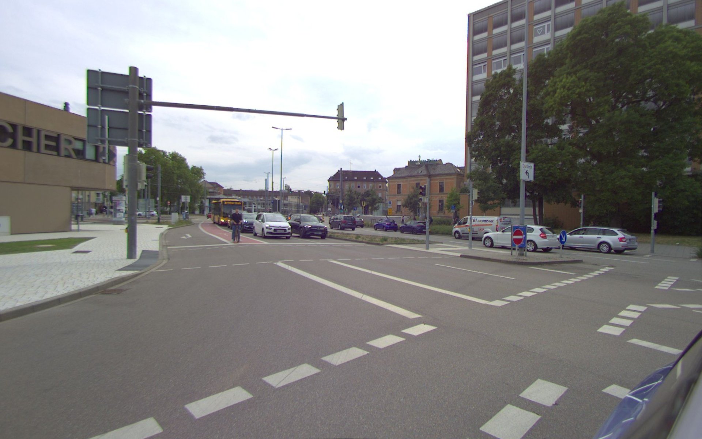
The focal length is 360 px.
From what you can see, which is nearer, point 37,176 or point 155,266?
point 155,266

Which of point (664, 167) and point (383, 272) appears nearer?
point (383, 272)

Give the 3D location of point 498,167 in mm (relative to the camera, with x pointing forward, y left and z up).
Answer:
(37122, -15529, 4678)

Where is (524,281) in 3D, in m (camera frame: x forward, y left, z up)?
(8.79, -4.32, -1.55)

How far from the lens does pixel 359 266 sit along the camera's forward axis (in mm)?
10583

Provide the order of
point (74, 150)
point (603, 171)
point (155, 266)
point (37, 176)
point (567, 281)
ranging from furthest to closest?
point (603, 171) > point (74, 150) > point (37, 176) > point (155, 266) > point (567, 281)

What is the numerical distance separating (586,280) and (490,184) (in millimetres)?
23466

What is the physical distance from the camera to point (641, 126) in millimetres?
28283

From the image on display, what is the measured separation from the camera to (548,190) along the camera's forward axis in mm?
32260

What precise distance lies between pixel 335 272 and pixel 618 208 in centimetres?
3517

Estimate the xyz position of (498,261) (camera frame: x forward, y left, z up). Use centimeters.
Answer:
(1325, -557, -163)

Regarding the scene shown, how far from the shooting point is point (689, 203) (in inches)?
1244

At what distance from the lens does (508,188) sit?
3729cm

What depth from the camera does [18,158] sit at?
20532mm

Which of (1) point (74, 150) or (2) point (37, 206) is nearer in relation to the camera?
(2) point (37, 206)

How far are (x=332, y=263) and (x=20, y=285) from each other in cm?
716

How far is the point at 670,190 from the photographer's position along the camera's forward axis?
27917 millimetres

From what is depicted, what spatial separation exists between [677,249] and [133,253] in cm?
2867

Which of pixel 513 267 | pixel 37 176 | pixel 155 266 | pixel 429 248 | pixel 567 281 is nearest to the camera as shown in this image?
pixel 567 281

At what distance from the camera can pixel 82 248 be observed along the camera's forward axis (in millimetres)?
13882

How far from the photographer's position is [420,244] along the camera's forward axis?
2055 centimetres

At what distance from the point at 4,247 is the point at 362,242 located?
16.5 metres

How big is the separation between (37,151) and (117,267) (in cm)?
1760
